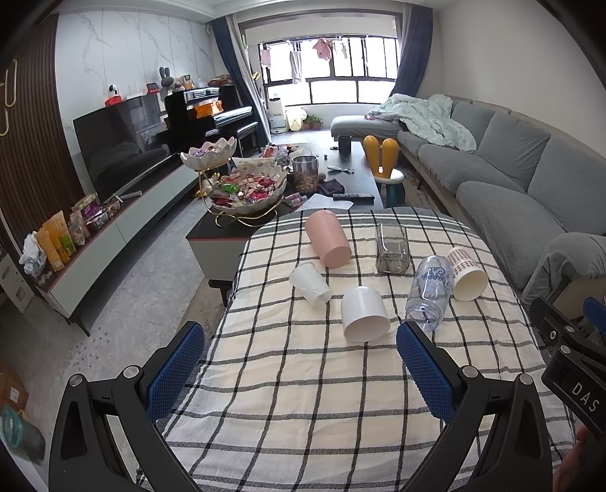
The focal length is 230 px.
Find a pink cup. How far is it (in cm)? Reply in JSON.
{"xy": [322, 228], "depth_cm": 44.6}
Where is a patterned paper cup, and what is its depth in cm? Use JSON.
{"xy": [470, 282], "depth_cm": 32.1}
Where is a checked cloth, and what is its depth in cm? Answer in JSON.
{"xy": [287, 405], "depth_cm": 26.0}
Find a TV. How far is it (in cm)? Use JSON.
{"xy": [123, 137], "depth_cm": 131.1}
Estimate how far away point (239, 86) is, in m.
2.63
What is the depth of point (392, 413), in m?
0.23
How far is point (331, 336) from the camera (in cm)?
33.8
